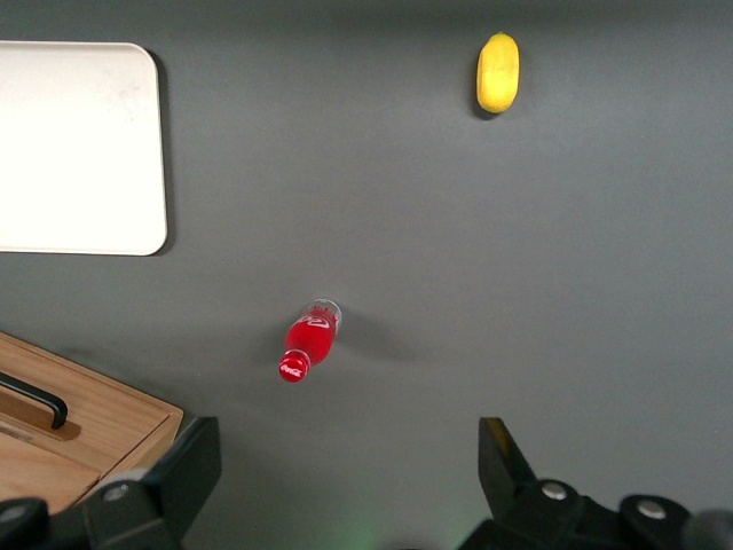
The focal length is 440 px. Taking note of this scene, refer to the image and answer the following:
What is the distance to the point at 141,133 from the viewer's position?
581 mm

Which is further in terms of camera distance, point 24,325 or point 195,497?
point 24,325

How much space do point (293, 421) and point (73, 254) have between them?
391 mm

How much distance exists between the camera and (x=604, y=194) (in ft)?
1.891

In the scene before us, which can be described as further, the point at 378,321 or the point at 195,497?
the point at 378,321

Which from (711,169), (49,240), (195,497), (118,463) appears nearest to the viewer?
(195,497)

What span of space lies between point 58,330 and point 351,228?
17.81 inches

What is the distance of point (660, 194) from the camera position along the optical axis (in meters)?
0.575

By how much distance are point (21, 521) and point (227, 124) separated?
21.95 inches

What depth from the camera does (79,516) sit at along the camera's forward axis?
0.098m

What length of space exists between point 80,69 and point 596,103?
2.184ft

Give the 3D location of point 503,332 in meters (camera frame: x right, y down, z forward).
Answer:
(0.184, 0.080, 0.615)

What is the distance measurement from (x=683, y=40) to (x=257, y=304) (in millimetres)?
642

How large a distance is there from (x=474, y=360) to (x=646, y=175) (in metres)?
0.333

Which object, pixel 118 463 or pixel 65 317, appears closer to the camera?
pixel 118 463

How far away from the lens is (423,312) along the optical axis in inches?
24.15

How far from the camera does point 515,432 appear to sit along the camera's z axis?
64.2 cm

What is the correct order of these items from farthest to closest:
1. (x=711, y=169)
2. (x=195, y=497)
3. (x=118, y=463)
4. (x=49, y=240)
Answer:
(x=49, y=240) > (x=711, y=169) > (x=118, y=463) > (x=195, y=497)

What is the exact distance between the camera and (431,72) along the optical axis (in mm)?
556

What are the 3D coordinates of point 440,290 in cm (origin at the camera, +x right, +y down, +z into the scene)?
(9.4, 2.0, 60.7)

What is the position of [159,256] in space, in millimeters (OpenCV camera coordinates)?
(-295, -27, 611)

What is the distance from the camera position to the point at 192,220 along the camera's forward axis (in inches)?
23.65

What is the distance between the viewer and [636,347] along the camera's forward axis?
614 mm
